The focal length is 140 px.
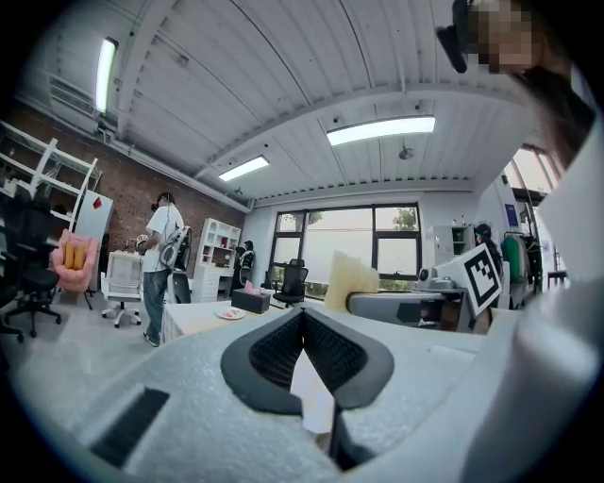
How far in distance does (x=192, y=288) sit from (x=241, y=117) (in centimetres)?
366.9

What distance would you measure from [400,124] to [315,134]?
1155mm

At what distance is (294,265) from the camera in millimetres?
3091

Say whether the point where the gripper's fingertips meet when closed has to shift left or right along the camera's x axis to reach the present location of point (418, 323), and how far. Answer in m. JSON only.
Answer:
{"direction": "right", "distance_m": 0.101}

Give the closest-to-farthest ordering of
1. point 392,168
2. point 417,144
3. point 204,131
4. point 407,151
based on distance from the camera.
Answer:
point 407,151
point 417,144
point 204,131
point 392,168

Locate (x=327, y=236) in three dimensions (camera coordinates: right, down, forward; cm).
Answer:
(58.9, -5.3, 339.5)

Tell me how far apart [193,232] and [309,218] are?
9.748ft

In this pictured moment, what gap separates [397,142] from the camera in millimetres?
1637

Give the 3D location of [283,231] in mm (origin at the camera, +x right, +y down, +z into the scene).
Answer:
(-539, -197, 4027)

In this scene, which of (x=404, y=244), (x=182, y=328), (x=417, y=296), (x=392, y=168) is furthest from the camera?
(x=404, y=244)

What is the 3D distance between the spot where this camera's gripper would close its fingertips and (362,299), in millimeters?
57

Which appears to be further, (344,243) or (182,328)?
(344,243)

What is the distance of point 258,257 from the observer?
387.6 cm

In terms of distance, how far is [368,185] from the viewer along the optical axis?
278.1 cm

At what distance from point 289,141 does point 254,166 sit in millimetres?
688

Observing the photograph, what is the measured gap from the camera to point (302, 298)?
8.823 feet

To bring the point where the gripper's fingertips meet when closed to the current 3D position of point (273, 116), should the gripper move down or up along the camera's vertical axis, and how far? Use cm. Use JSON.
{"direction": "up", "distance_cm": 169.2}

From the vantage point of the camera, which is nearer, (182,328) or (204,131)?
(182,328)

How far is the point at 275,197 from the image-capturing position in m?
3.961

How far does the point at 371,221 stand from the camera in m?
2.976

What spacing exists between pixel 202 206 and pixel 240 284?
7.298 ft

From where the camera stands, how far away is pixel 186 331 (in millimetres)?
363

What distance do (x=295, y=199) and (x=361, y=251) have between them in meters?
2.050

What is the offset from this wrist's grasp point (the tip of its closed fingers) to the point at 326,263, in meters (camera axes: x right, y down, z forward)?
(0.536, 0.531, 3.130)

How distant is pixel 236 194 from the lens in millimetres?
3951

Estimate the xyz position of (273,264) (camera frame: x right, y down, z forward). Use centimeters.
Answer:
(-81.8, 73.2, 389.5)

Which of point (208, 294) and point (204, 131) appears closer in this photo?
point (204, 131)
